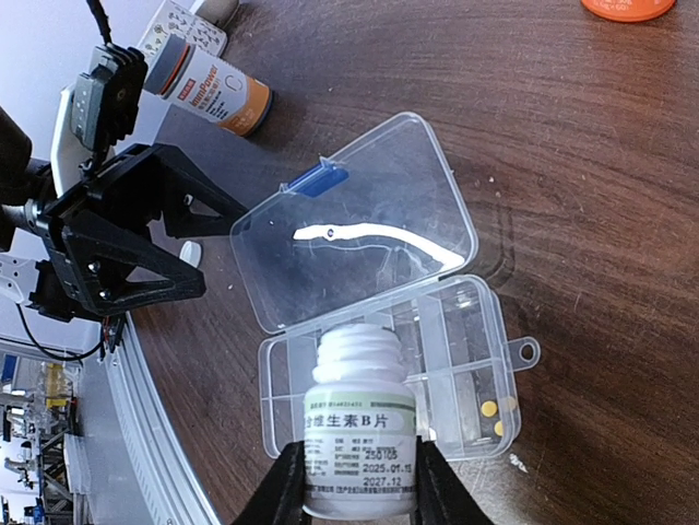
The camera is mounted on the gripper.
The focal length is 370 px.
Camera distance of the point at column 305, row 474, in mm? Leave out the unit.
78

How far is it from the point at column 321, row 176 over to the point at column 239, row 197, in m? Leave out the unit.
0.150

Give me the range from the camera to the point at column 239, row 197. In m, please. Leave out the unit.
0.291

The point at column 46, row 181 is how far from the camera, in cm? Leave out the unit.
18.7

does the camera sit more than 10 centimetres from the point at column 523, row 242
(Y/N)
Y.

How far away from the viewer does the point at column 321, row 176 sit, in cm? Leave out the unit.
16.4

